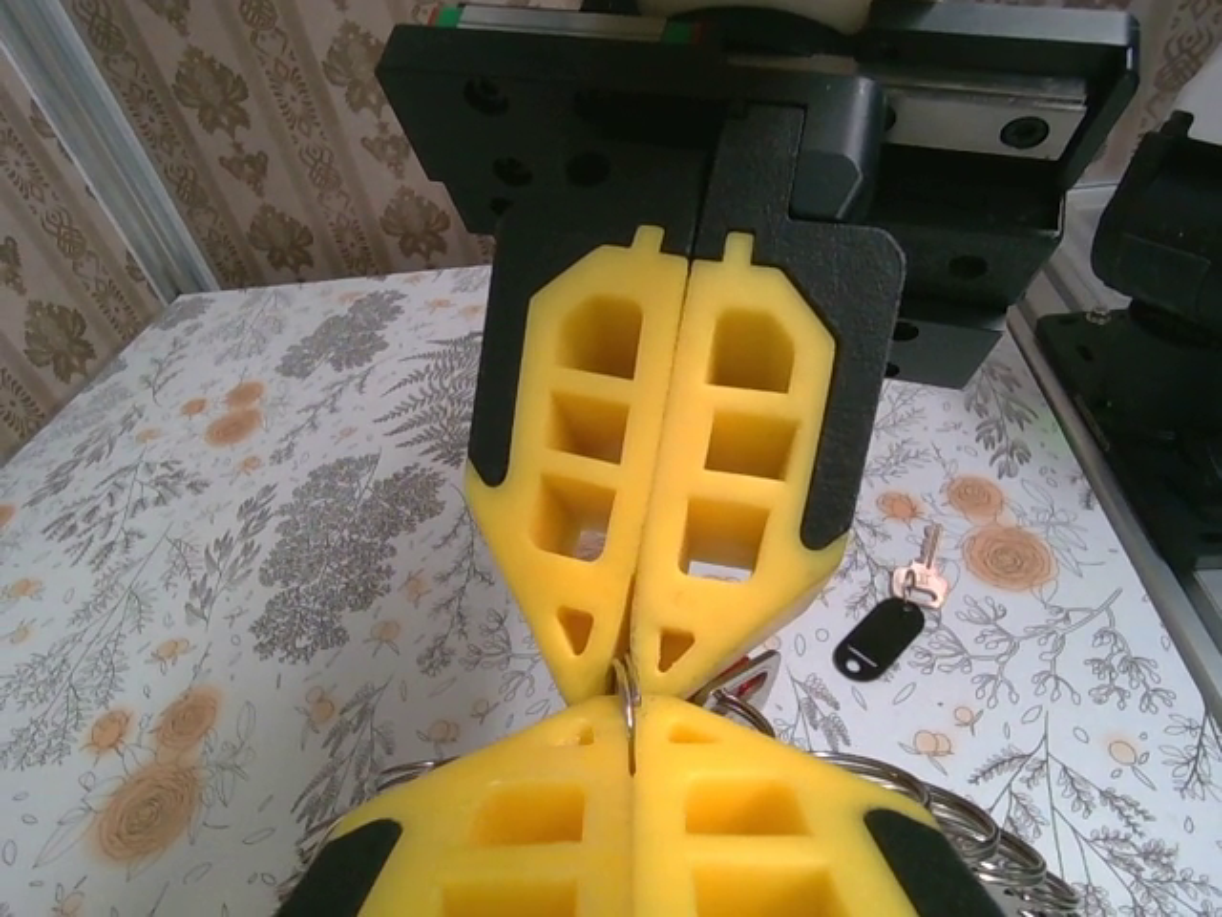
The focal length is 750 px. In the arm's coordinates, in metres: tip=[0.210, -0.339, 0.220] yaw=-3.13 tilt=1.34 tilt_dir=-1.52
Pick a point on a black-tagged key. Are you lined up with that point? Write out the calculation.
Black-tagged key: pixel (871, 648)
Where the gripper would land if lowered straight down: below the image
Error right in the image ≈ 0.074 m
Error up in the image ≈ 0.145 m
Image right, in the arm's axes = (cos(yaw), sin(yaw)) = (cos(-3.13), sin(-3.13)) = (-1.000, -0.012)
Image up, in the arm's axes = (-sin(yaw), cos(yaw)) = (0.012, -1.000)
Move = error right * image right + error up * image up = 0.074 * (-1.000, -0.012) + 0.145 * (0.012, -1.000) = (-0.072, -0.146) m
Goal = tip + move = (0.210, -0.339) + (-0.072, -0.146) = (0.138, -0.485) m
Length of the move = sqrt((-0.072)^2 + (-0.146)^2) = 0.163 m
Lined up (within 0.02 m)? 0.163 >= 0.02, so no
